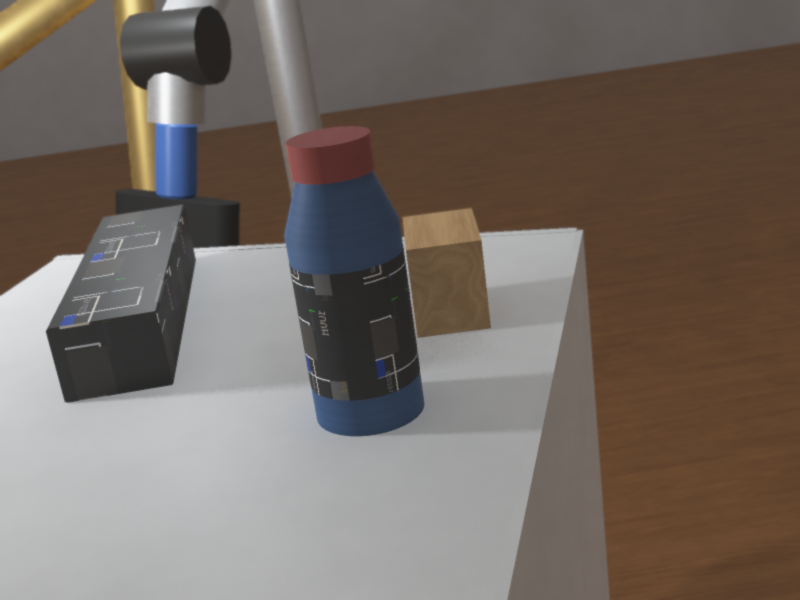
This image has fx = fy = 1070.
When the spot at pixel (743, 590) and the block at (446, 273) are compared by camera distance, the farther is the spot at pixel (743, 590).
The box at (125, 306) and the bottle at (351, 286) are 13.2 centimetres apart.
The box at (125, 306) sits 46.1 centimetres from the camera.
